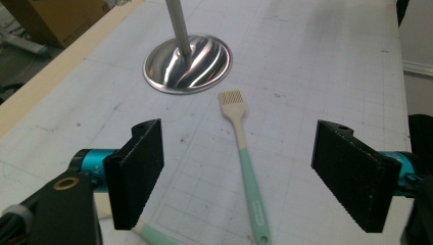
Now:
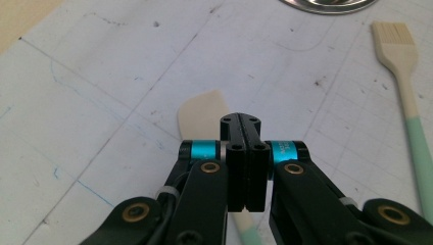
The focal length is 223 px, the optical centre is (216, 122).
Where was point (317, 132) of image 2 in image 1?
[180, 173]
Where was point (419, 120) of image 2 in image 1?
[246, 150]
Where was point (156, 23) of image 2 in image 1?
[78, 124]
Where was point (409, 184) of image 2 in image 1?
[242, 194]
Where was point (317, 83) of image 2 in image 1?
[182, 140]
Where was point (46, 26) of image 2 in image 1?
[3, 141]
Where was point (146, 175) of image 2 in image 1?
hidden
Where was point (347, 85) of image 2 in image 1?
[202, 136]
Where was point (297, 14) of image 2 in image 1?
[171, 98]
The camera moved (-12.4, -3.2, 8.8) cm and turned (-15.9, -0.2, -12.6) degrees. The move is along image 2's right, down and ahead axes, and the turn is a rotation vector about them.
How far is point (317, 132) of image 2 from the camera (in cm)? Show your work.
Match in image 1: (180, 173)
Lens distortion: small
Corrected for the turn = (180, 173) rotated by (15.9, 0.2, 12.6) degrees = (178, 102)
Disparity in x = 178 - 317 = -139 px
Pixels from centre = 178 - 216 = -38 px
Depth = (focal length * move right - pixels from centre * move ahead) / disparity = (223 * (-12.4) - (-38) * 8.8) / (-139) = (-2765.2 - (-334.4)) / (-139) = -2430.8 / (-139) = 17.5 cm
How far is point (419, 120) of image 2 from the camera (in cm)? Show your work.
Match in image 1: (246, 150)
Lens distortion: small
Corrected for the turn = (246, 150) rotated by (15.9, 0.2, 12.6) degrees = (247, 94)
Disparity in x = 247 - 419 = -172 px
Pixels from centre = 247 - 216 = 31 px
Depth = (focal length * move right - pixels from centre * move ahead) / disparity = (223 * (-12.4) - 31 * 8.8) / (-172) = (-2765.2 - 272.8) / (-172) = -3038 / (-172) = 17.7 cm
